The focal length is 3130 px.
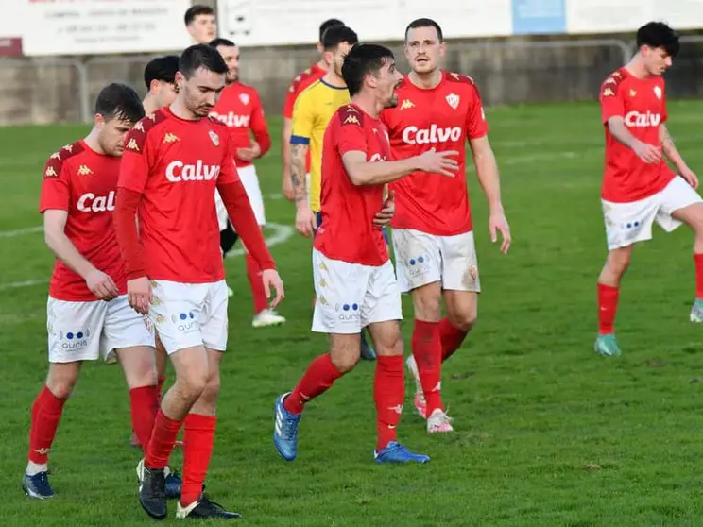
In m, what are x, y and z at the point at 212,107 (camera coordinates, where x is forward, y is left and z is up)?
(14.26, 0.63, 0.71)

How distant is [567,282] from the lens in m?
29.7

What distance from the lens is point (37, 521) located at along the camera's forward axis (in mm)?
14276

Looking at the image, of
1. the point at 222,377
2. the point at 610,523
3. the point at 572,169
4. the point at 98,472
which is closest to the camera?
the point at 610,523

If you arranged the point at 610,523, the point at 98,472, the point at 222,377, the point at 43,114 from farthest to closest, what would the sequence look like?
the point at 43,114
the point at 222,377
the point at 98,472
the point at 610,523

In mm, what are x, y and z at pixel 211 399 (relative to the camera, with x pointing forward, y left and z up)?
(14334, 642, -625)

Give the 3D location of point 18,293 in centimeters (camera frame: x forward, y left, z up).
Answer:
(3038, 323, -29)

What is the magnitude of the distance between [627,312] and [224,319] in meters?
12.3

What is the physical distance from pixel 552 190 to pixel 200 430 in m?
28.7

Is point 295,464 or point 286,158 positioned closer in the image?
point 295,464

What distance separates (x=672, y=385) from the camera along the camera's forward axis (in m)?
20.1

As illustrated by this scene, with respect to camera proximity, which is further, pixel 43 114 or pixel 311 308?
pixel 43 114

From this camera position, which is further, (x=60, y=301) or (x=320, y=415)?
(x=320, y=415)

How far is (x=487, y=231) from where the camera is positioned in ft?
119

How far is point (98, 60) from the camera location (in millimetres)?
68730

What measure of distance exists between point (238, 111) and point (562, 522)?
46.9 ft

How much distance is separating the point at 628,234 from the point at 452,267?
482 centimetres

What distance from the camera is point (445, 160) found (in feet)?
48.3

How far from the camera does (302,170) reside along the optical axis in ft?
71.5

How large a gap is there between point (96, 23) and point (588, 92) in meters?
11.0

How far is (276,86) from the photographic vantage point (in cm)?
6818

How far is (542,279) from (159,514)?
16.4 metres

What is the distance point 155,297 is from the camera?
14.1 metres
